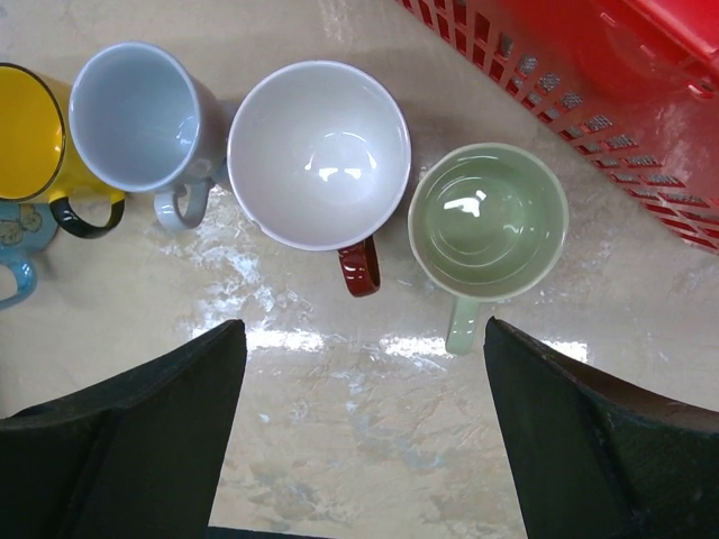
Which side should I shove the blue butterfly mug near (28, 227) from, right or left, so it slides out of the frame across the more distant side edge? left
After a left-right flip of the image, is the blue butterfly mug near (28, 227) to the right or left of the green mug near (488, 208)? right
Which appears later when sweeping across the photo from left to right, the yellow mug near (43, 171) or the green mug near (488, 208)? the green mug
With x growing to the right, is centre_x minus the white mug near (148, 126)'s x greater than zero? yes
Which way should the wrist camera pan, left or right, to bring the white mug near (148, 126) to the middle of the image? left
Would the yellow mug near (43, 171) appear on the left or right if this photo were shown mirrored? right
